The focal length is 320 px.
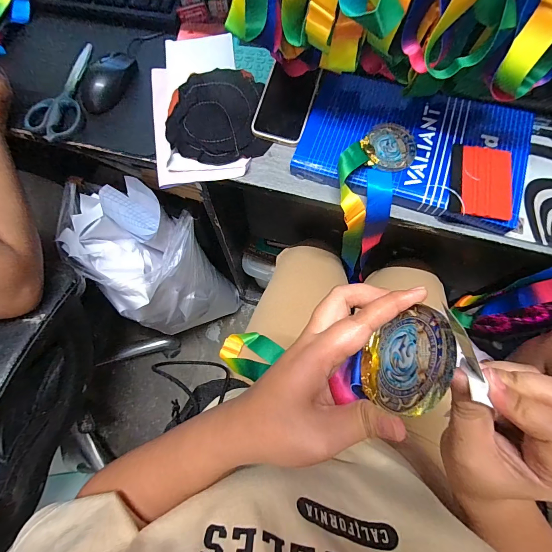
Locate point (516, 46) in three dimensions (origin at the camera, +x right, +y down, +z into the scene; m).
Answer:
(0.229, -0.219, 0.304)

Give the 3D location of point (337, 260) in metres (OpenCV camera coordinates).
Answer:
(0.117, -0.029, 0.603)

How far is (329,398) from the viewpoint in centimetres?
20.1

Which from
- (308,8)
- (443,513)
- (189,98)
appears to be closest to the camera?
(443,513)

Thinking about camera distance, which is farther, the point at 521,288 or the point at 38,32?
the point at 38,32

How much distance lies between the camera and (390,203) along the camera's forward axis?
0.41 meters

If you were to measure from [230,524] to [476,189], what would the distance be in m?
0.42

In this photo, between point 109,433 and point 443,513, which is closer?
point 443,513

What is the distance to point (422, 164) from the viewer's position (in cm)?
41.1

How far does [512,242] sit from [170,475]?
451mm

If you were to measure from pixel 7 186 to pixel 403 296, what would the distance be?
1.656 feet

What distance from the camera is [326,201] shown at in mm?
425

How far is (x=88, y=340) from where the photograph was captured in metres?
0.59

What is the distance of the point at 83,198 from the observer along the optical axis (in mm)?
623

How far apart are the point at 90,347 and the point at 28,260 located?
0.26 metres

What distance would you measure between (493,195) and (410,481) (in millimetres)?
335

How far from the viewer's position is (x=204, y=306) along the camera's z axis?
76.5 centimetres

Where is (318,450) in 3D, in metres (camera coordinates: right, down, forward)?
(0.024, 0.099, 0.181)

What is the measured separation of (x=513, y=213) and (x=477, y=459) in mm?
313

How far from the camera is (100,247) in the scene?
0.61m

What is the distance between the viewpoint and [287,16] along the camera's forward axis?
0.33 metres

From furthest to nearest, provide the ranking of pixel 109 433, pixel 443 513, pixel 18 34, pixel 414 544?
pixel 109 433
pixel 18 34
pixel 443 513
pixel 414 544

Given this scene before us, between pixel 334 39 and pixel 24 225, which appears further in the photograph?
pixel 24 225
